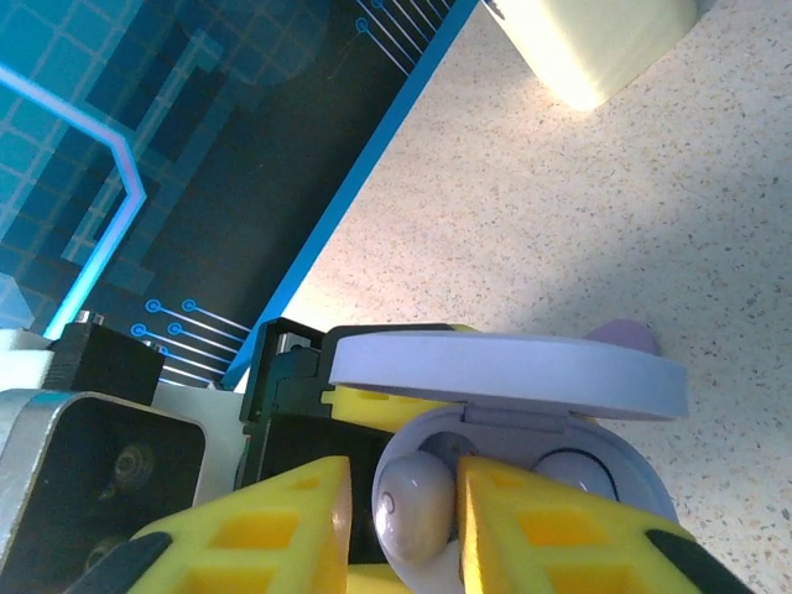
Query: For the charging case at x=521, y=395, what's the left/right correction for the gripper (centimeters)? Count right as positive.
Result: 1.5
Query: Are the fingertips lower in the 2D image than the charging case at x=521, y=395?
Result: yes
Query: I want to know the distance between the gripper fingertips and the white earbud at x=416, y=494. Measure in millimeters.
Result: 3
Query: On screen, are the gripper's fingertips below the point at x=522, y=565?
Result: no
